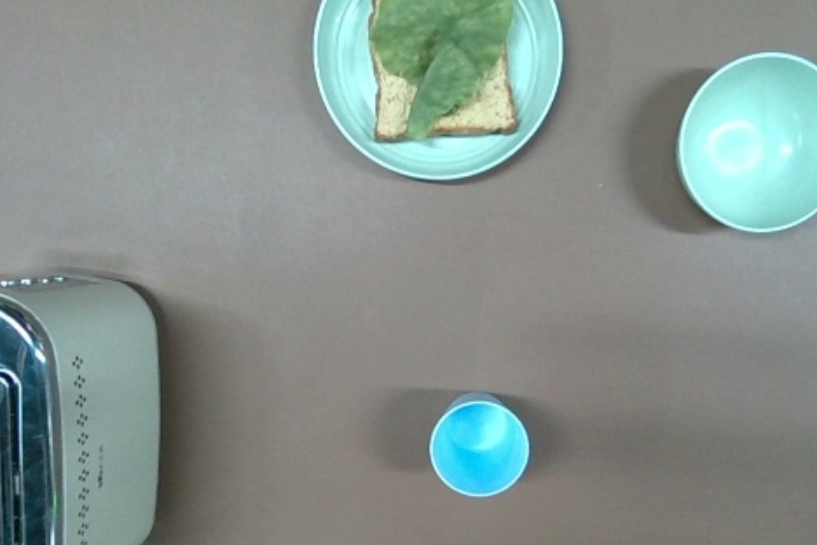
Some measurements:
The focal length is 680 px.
- is the bright-blue cup at pixel (477, 441) thinner than 60mm across
Answer yes or no.
- no
- Where along the depth axis is the plate, counting from the camera?
- 552mm
- Need to know the nearer one: the toaster or the bright-blue cup at pixel (477, 441).
- the toaster
- How far from the camera would you say the green bowl is?
- 561mm
